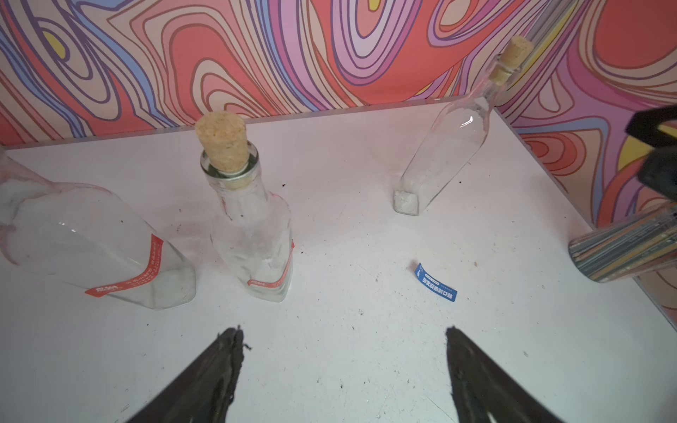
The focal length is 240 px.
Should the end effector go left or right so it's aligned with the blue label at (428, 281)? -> Right
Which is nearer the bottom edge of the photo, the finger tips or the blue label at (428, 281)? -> The finger tips
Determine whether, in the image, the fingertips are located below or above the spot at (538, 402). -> Above
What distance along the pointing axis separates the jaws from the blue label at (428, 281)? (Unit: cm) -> 23.5 cm
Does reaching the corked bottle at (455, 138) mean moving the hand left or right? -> Right
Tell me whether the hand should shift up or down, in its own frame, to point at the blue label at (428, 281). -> Down
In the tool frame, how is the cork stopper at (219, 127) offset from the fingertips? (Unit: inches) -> 2.2 in to the left; 2.7 in up; 2.1 in forward
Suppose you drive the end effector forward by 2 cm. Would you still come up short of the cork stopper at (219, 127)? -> Yes
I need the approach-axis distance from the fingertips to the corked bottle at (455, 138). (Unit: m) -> 0.239 m
